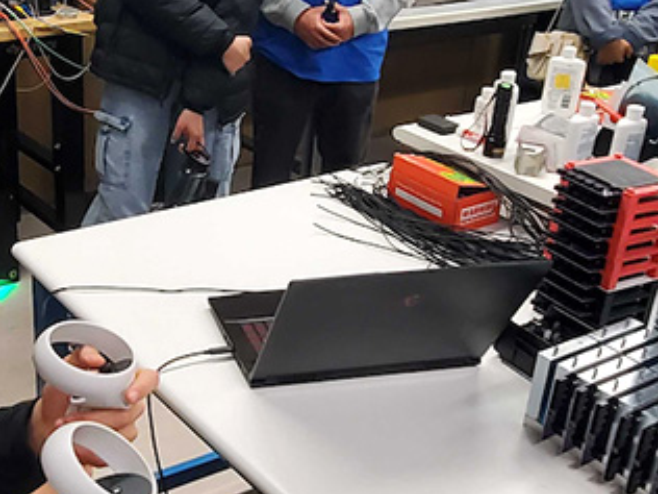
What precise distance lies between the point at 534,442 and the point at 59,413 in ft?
1.93

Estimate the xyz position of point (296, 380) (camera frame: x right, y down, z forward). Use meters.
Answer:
(-0.05, 0.18, 1.32)

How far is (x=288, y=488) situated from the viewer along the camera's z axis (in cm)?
113

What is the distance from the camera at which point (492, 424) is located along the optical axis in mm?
1297

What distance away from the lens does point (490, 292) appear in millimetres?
1310

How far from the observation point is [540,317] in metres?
1.47

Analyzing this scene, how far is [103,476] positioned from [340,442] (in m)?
0.43

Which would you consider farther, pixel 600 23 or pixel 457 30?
pixel 457 30

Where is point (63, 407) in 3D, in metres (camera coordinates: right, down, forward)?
(-0.32, 0.19, 1.10)

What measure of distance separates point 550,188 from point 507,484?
2.84ft

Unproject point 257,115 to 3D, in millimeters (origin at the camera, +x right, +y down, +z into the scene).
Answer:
(-240, -418, 3065)

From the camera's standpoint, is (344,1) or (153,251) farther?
(344,1)

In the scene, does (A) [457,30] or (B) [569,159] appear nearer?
(B) [569,159]

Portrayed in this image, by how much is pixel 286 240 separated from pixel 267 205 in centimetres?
16

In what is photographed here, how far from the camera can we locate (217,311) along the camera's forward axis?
144 centimetres

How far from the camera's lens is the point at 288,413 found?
1261mm

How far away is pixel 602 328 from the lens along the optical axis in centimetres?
139

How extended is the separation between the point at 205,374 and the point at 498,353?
16.9 inches

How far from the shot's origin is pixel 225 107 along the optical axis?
2691 mm

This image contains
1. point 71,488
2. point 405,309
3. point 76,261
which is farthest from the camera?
point 76,261

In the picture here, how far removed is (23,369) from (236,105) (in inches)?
37.8

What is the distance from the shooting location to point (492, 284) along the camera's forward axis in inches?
51.1

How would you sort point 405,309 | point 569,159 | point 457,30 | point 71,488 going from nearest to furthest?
point 71,488
point 405,309
point 569,159
point 457,30
